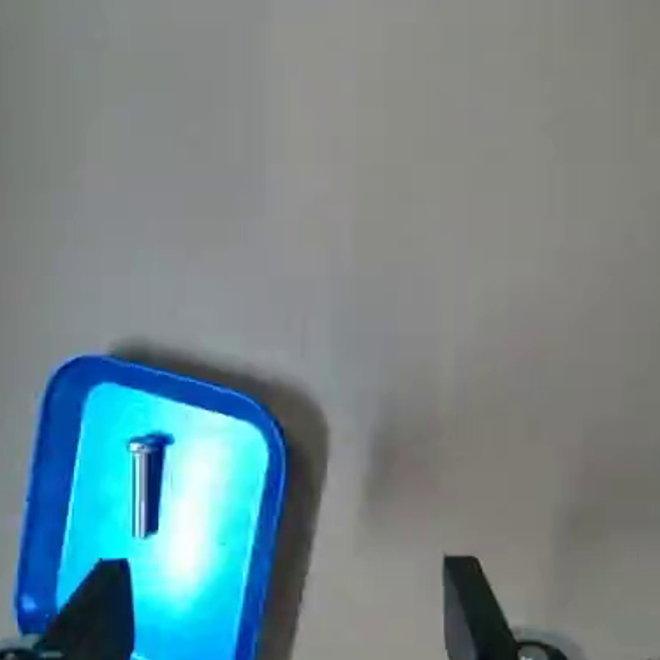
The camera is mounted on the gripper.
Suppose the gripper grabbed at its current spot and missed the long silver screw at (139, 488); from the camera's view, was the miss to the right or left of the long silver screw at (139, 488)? Right
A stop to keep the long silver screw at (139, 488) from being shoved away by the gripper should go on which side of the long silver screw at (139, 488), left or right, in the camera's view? Left
